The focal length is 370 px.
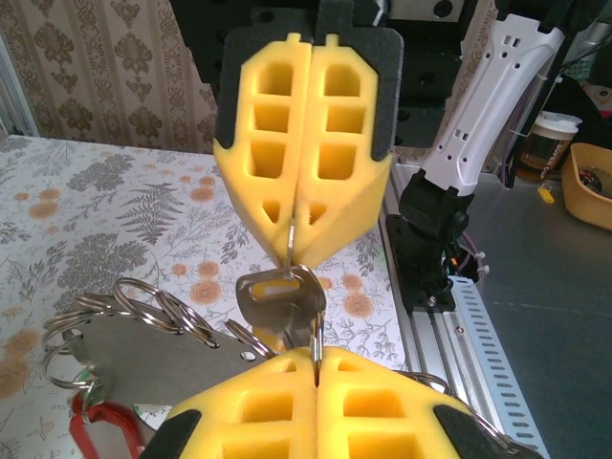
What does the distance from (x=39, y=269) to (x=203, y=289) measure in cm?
21.6

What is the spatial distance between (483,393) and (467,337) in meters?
0.075

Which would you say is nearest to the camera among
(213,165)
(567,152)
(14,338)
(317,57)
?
(317,57)

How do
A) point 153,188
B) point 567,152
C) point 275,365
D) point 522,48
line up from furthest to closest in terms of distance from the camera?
point 567,152
point 153,188
point 522,48
point 275,365

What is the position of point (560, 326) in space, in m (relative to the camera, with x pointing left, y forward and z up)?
(-0.350, 0.513, -0.134)

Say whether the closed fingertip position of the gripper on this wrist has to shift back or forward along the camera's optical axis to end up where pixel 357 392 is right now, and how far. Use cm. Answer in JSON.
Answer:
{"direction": "back", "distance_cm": 2.2}

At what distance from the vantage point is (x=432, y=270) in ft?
1.782

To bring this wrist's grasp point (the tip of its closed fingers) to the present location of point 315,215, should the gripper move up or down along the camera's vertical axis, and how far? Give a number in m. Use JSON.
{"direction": "up", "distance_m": 0.038}

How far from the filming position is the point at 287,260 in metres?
0.100

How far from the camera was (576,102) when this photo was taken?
1.052 m

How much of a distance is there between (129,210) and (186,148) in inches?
10.43

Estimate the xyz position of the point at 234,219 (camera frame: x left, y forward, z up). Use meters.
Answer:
(0.121, 0.605, 0.017)

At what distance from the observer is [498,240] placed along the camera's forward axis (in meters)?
0.644

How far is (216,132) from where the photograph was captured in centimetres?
10.4

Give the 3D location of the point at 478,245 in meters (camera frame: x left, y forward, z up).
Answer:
(-0.287, 0.629, -0.026)

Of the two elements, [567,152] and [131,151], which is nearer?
[131,151]

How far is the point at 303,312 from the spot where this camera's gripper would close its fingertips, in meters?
0.019

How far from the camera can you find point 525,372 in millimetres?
453

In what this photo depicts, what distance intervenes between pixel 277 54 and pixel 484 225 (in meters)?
0.657

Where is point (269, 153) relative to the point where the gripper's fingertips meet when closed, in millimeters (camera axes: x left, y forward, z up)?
(13, 12, 56)

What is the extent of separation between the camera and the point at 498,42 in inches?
15.74

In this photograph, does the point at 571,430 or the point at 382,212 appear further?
the point at 382,212

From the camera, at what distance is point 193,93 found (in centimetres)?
73.0

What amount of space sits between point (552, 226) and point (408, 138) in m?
0.673

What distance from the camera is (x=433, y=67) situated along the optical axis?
136mm

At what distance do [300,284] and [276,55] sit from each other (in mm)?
65

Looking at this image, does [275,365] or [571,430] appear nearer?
[275,365]
